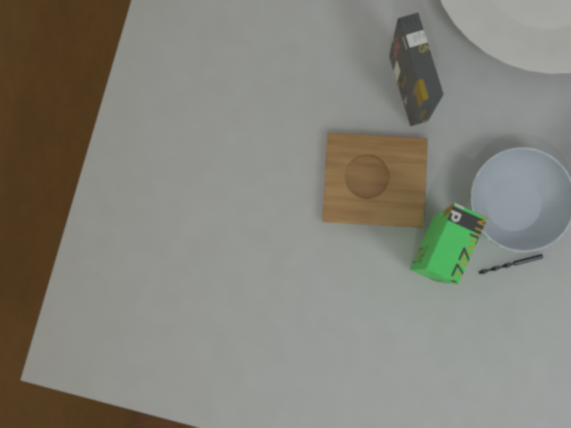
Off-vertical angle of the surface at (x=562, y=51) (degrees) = 63
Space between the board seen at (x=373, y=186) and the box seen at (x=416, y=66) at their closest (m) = 0.011
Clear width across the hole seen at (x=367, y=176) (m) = 0.036
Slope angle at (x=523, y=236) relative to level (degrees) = 43
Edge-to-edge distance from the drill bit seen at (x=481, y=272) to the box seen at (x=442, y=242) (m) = 0.027
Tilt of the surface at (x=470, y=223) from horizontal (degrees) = 0
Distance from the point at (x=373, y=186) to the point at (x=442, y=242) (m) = 0.125
